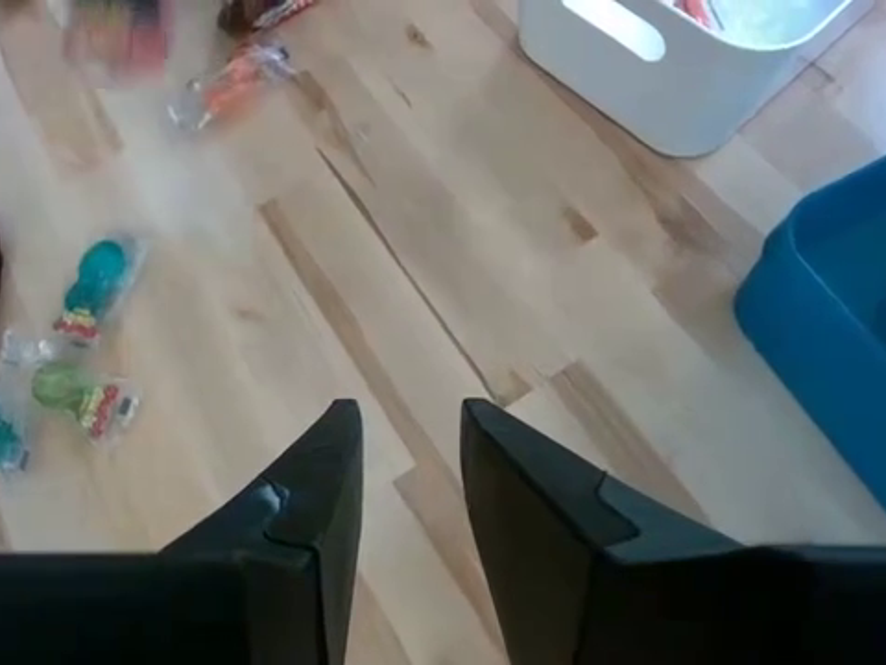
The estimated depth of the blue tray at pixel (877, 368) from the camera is 19 cm.
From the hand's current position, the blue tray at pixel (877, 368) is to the right.
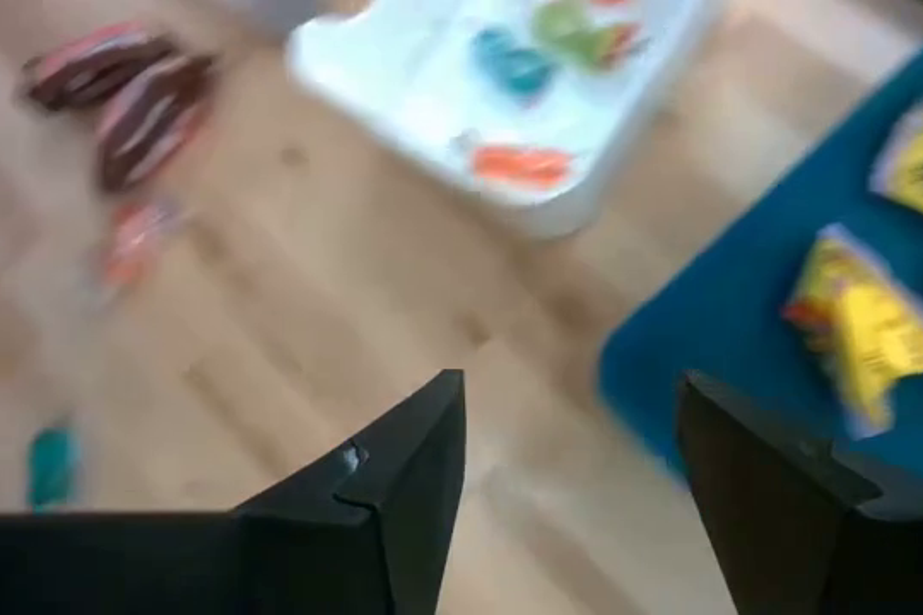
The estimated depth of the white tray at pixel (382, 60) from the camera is 28 cm.
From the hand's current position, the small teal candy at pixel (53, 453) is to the left.
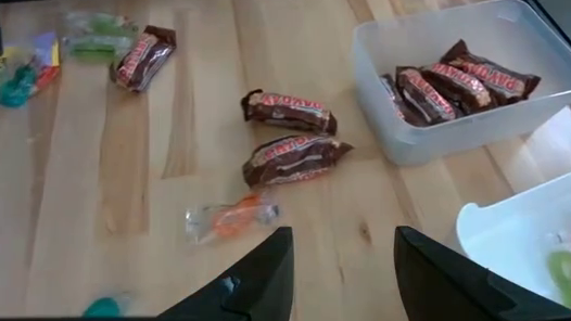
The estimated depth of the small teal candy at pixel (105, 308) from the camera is 25 cm.
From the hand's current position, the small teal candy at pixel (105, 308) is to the left.
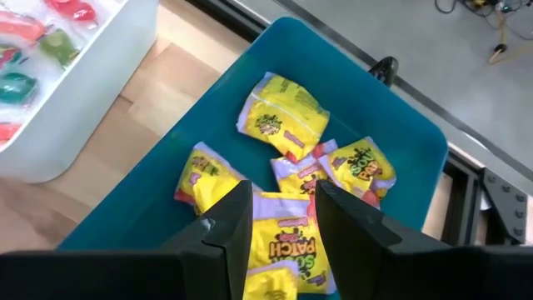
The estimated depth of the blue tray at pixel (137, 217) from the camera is 21 cm.
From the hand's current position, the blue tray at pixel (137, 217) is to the left.
